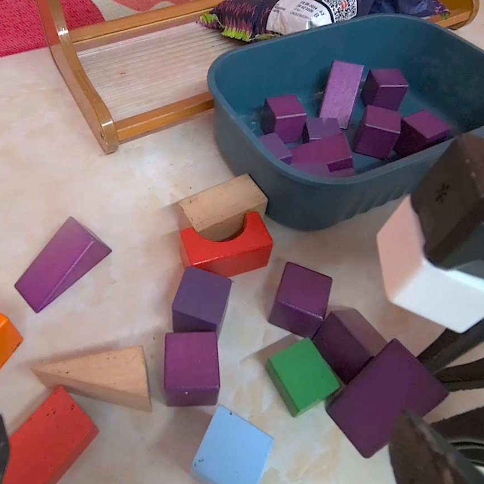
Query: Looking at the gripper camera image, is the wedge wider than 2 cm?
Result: Yes
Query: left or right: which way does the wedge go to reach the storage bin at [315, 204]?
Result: Right
